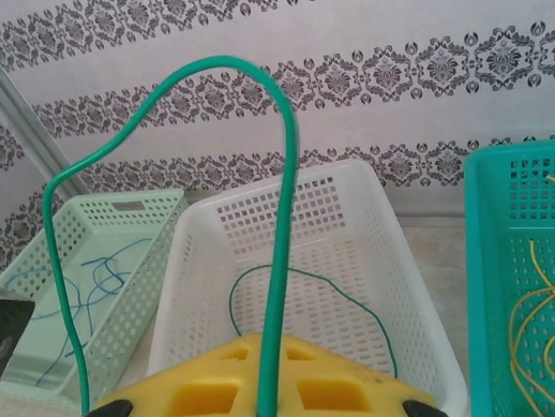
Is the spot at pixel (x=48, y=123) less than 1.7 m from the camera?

Yes.

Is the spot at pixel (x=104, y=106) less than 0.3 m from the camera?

No.

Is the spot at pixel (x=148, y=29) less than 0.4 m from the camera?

No.

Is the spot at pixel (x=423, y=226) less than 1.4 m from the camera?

Yes.

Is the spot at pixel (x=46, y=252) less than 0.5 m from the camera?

No.

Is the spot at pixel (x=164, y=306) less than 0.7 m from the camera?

Yes.

